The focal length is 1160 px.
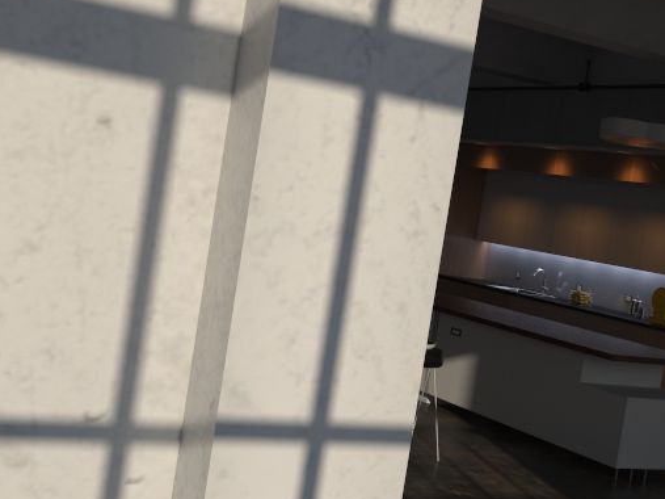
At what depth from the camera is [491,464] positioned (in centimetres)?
879

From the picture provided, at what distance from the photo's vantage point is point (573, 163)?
12756mm

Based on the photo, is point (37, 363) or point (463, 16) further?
point (463, 16)

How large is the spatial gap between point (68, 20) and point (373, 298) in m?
0.71

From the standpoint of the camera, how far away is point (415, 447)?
8.99 metres

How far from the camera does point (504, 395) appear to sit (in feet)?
33.0

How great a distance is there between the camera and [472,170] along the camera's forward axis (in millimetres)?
14874

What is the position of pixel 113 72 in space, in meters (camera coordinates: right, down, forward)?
(-0.37, -0.29, 1.94)

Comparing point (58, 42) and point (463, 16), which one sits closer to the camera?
point (58, 42)

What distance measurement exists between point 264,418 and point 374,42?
0.68m

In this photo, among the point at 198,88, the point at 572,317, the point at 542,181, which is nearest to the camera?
the point at 198,88

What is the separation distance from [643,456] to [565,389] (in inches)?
32.1

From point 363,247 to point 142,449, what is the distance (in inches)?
20.8

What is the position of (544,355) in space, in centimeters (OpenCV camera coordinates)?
(177, 88, 965)

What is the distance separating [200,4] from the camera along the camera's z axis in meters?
2.00

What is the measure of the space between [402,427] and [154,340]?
49 centimetres

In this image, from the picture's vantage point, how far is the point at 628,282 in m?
12.9

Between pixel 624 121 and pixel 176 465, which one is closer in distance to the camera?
pixel 176 465

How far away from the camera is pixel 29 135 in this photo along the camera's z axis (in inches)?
74.0

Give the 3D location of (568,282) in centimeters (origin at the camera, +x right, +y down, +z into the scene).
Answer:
(280, 40, 1376)

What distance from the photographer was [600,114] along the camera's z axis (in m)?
11.8

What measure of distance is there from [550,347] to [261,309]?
7.90 metres

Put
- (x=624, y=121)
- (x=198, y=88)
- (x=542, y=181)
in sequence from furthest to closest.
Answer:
(x=542, y=181) > (x=624, y=121) > (x=198, y=88)
